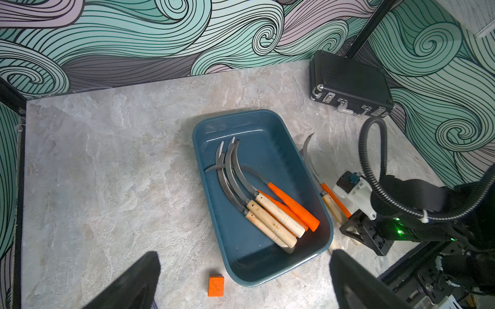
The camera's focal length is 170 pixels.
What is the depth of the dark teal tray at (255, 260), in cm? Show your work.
Real span ≈ 35.5 cm
Edges: (237, 113), (286, 271)
Span in the image = √((286 − 237)² + (271 − 113)²) = 165 px
Depth = focal length × real span ÷ span in the image = 170 × 35.5 ÷ 165 = 36.6 cm
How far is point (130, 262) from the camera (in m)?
0.344
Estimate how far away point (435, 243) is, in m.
0.482
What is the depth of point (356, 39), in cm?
73.5
